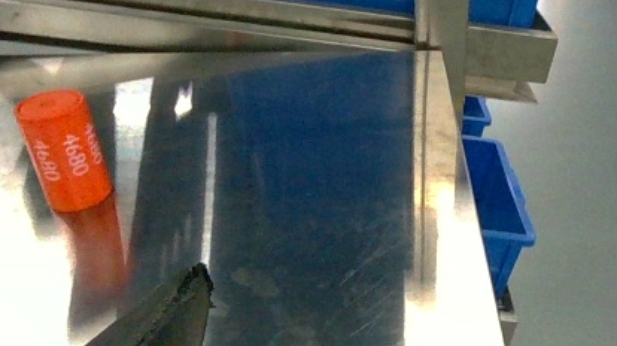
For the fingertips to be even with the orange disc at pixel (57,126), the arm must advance 11.7 in.
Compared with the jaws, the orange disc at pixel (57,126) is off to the left.
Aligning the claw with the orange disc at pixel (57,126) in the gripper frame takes 10.1 in left and 5.2 in down.
